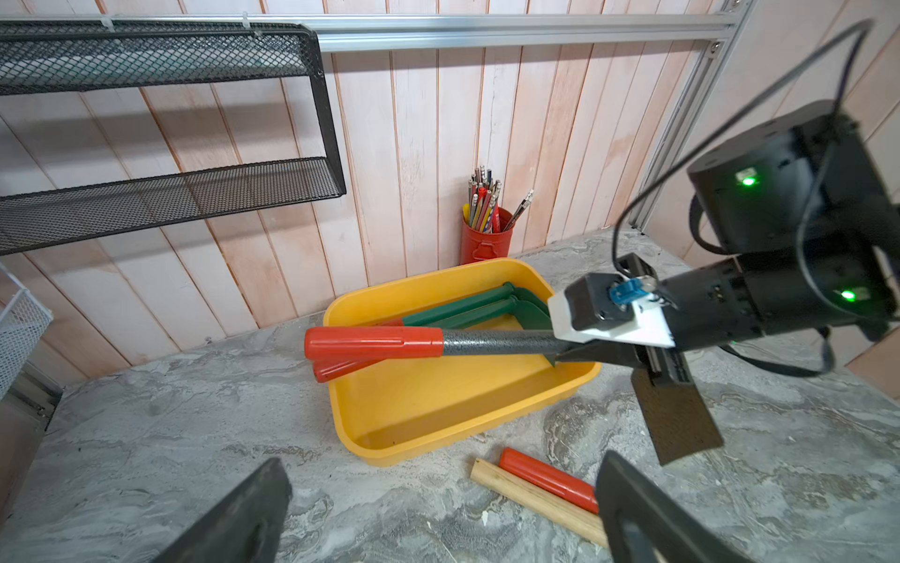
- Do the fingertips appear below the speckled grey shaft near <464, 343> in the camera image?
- yes
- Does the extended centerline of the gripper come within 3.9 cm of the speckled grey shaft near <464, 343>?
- no
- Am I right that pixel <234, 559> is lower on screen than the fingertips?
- yes
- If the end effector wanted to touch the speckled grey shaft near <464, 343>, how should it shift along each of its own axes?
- 1.7 cm to the right, then 5.8 cm down, then 13.8 cm forward
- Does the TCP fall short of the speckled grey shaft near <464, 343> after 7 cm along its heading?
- yes
